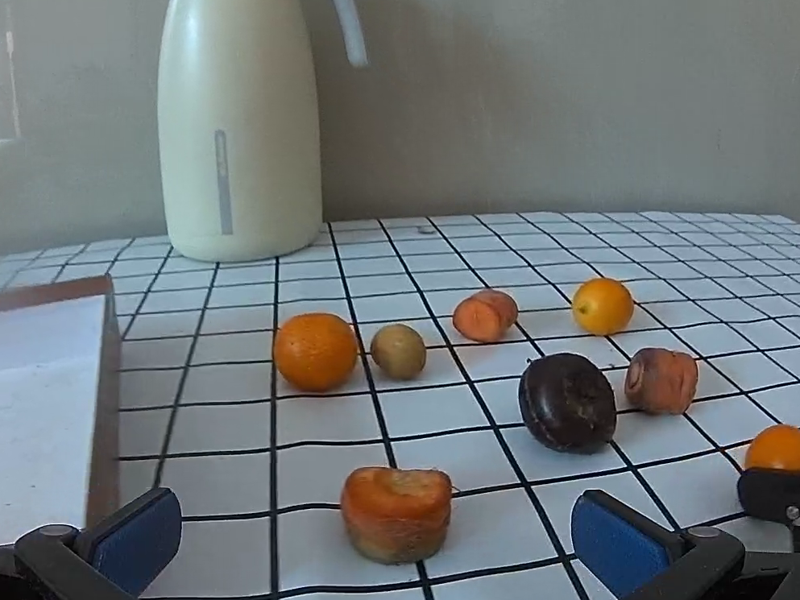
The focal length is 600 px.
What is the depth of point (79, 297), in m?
0.300
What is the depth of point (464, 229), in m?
0.530
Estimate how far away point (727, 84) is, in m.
0.570
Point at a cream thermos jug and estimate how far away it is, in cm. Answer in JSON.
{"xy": [237, 71], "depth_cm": 39.6}
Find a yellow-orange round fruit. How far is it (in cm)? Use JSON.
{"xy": [317, 347], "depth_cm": 27.0}
